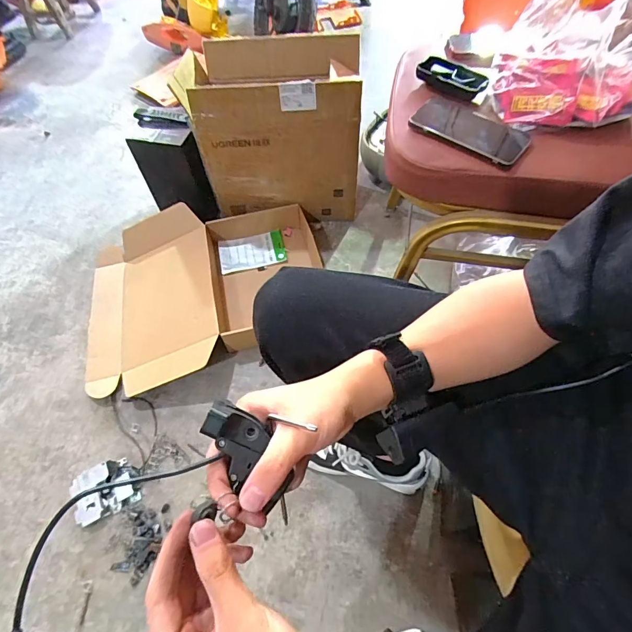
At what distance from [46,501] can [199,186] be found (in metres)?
0.795

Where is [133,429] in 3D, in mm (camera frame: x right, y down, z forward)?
(-398, 246, 848)

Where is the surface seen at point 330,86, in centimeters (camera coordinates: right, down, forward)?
(3.0, -47.7, 82.2)

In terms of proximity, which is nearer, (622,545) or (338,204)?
(622,545)

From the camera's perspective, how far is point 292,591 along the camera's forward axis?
2.266ft

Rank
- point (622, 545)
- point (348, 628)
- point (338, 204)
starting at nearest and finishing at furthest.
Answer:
point (622, 545) → point (348, 628) → point (338, 204)

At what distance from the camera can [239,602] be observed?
8.57 inches

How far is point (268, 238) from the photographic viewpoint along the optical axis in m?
1.139

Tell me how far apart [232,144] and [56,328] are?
0.639 meters

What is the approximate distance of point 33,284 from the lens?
3.488ft

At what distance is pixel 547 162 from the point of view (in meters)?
0.560

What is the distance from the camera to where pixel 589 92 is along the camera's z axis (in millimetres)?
580

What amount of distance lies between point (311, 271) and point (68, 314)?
850 mm

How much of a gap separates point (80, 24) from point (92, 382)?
190.6 centimetres

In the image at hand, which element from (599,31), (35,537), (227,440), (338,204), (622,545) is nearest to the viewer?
(227,440)

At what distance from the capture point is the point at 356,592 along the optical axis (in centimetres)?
69.2

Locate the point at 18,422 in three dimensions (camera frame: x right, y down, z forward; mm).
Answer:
(-660, 235, 856)

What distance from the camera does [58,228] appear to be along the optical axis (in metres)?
1.194

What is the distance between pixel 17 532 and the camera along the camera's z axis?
2.444 feet

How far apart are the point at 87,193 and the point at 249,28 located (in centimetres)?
116.2

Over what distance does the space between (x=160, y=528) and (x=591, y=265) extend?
2.609 feet

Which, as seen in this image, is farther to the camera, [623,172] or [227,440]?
[623,172]

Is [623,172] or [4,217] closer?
[623,172]
